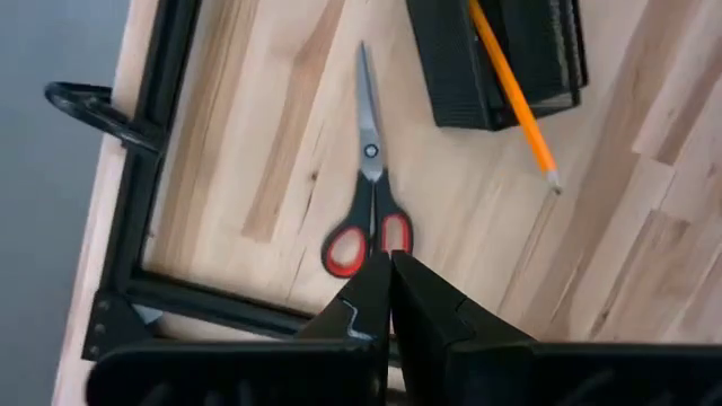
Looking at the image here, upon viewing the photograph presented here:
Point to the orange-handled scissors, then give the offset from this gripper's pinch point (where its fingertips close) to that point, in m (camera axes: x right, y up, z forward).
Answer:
(371, 196), offset (-0.003, 0.027, 0.184)

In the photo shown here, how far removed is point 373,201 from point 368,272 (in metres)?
0.210

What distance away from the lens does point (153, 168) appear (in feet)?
0.859

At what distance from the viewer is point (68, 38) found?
2.880 feet

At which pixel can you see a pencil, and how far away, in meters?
(513, 103), 0.209 meters

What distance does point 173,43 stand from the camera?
24.3cm

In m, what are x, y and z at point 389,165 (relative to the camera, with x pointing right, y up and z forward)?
(0.021, 0.033, 0.293)

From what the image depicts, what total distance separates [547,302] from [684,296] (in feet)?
0.463

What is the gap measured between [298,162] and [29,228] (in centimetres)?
110.1

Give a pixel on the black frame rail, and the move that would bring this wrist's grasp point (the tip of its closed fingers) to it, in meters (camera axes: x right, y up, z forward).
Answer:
[169,81], offset (-0.142, 0.104, 0.138)

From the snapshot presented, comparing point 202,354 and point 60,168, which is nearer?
point 202,354

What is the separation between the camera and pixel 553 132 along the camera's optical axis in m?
0.301

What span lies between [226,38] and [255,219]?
13.5cm

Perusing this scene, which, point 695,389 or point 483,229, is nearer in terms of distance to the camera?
point 695,389

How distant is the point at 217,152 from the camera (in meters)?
0.277

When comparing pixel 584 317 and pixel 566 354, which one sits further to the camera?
pixel 584 317

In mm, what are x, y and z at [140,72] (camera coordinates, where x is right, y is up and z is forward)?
(-156, 93, 253)

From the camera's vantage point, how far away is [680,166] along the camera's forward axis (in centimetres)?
31.9

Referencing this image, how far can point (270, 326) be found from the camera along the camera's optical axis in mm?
297

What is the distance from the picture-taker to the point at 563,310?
1.119 ft
